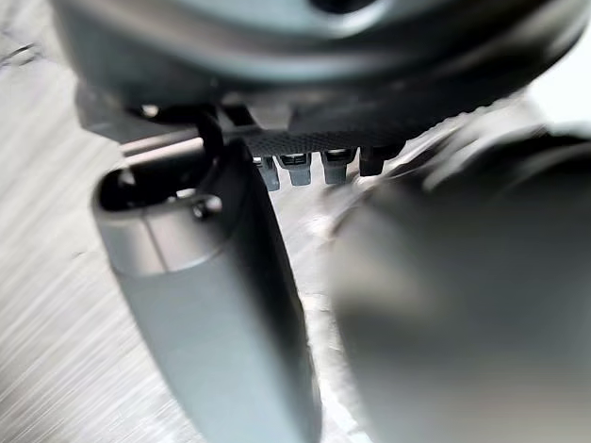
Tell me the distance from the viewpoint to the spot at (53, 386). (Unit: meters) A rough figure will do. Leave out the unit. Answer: 0.77
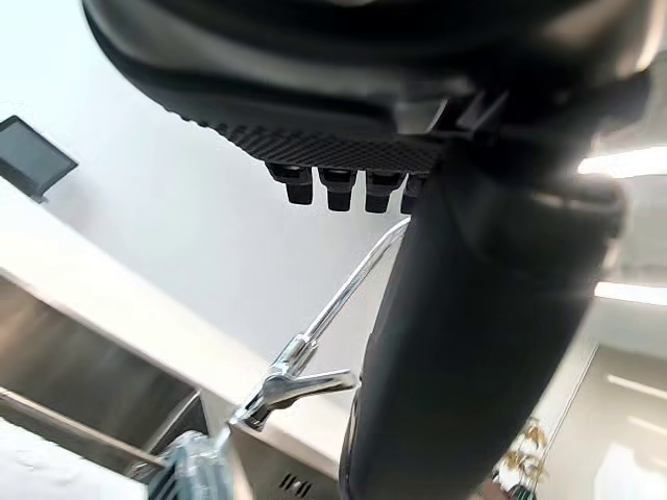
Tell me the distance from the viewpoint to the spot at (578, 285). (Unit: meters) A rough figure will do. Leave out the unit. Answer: 0.04
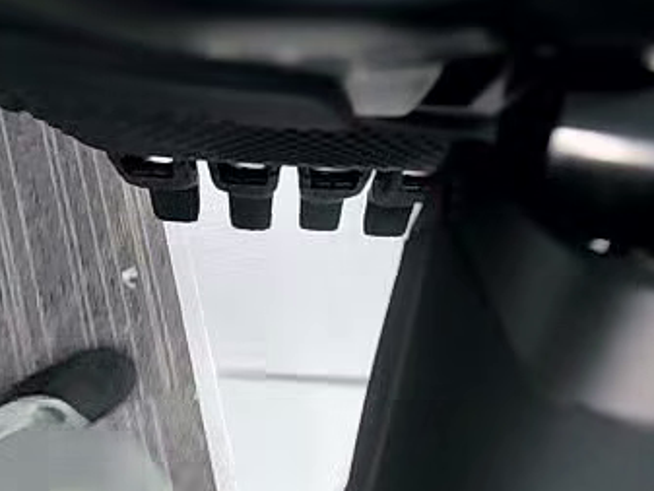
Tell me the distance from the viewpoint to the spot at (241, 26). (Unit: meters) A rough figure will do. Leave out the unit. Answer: 0.05
